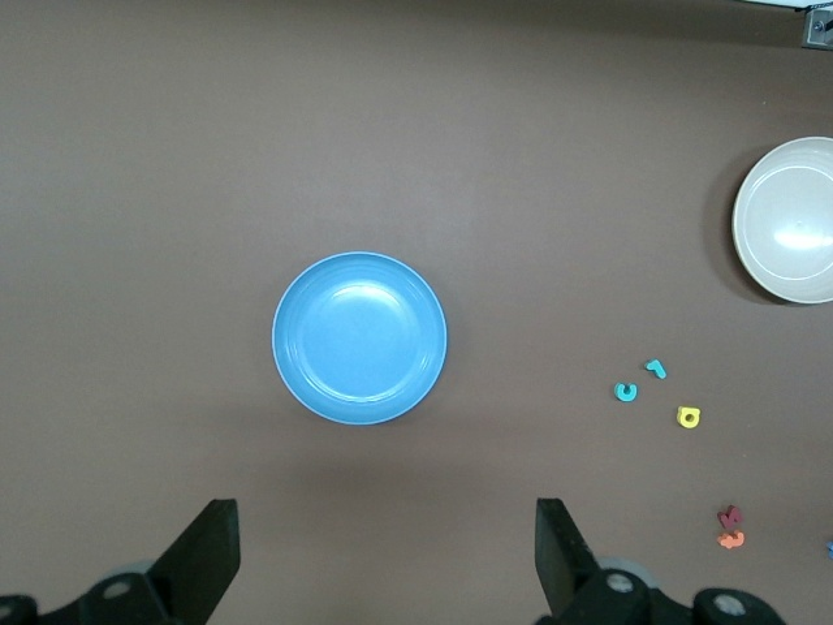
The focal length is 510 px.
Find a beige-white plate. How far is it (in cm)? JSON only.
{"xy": [788, 220], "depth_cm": 61.8}
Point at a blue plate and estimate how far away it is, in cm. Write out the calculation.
Location: (358, 337)
Endpoints: (272, 338), (447, 338)
Span in pixels = 447 - 272 = 175 px
Real span ≈ 19.8 cm
Distance from the camera = focal length × real span / span in pixels = 510 × 19.8 / 175 = 57.7 cm
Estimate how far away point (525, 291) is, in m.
0.607
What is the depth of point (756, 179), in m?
0.608
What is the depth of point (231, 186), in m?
0.583
